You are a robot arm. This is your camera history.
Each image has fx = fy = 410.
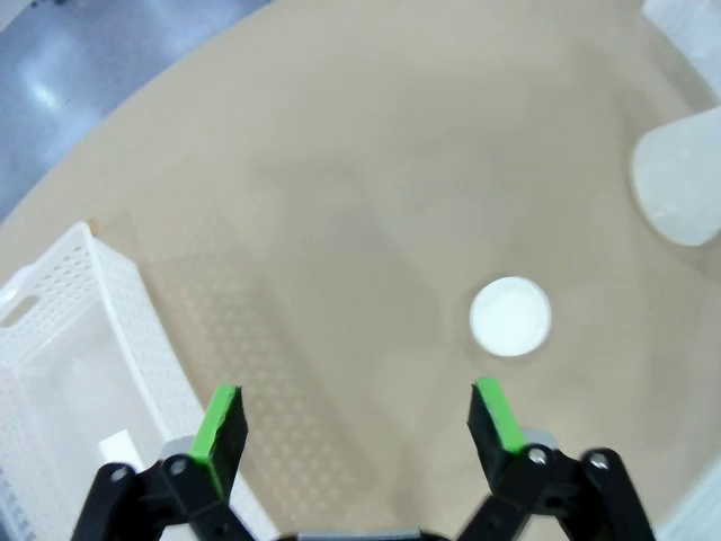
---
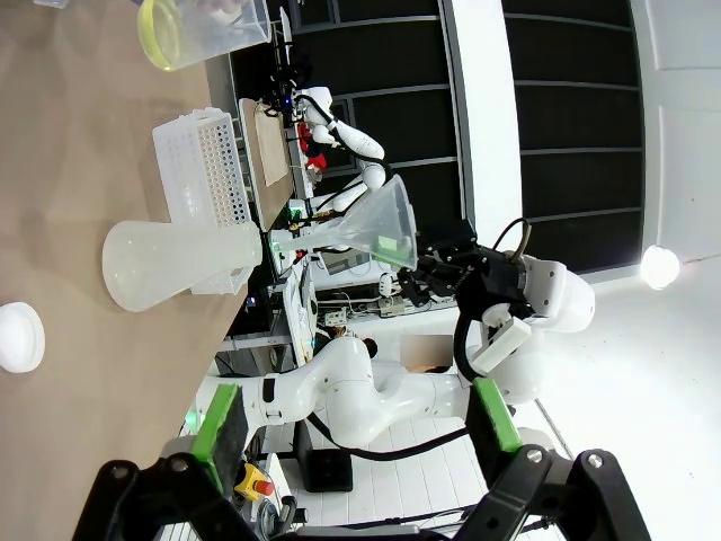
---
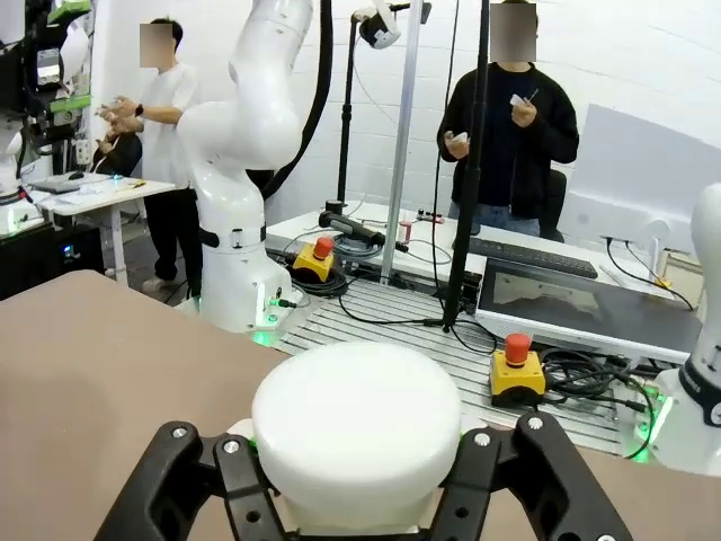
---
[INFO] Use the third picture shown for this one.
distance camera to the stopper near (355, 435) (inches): 4
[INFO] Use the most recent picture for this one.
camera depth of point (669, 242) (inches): 35
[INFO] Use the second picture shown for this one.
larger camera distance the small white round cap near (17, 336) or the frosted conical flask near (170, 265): frosted conical flask
